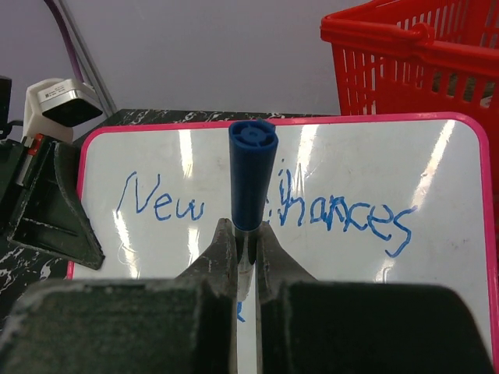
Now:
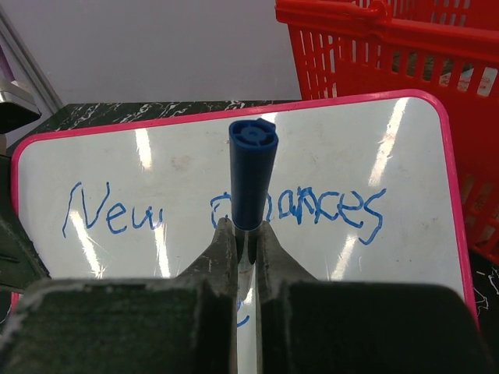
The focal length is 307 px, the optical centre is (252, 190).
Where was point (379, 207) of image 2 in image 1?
[408, 223]
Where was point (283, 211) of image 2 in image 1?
[314, 217]
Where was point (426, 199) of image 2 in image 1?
[458, 218]
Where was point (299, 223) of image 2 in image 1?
[328, 229]
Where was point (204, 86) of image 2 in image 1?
[247, 97]
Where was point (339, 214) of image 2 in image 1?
[368, 225]
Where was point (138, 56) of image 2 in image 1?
[188, 67]
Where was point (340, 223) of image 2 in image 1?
[368, 233]
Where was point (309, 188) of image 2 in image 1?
[342, 197]
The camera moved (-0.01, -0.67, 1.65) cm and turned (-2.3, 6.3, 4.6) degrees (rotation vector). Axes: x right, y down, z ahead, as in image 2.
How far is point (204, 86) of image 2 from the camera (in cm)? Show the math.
Same point in image 1: (247, 97)
Lens distortion: small
Corrected for the turn = (247, 97) rotated by (2.3, -6.3, -4.6) degrees = (205, 85)
Parallax in x = 205 - 204 = 1 px, too small to triangulate
Depth ≈ 70.9 cm
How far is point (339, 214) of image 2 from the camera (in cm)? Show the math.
Same point in image 1: (368, 225)
Lens distortion: small
Corrected for the turn = (368, 225) rotated by (2.3, -6.3, -4.6) degrees = (332, 204)
Parallax in y = 204 - 214 = -10 px
Pixels from centre = 204 - 190 = 14 px
Depth = (focal length * move down - pixels from centre * move ahead) / parallax = (307 * (-0.67) - 14 * 1.65) / (-10) = (-205.69 - 23.1) / (-10) = -228.79 / (-10) = 22.9 cm
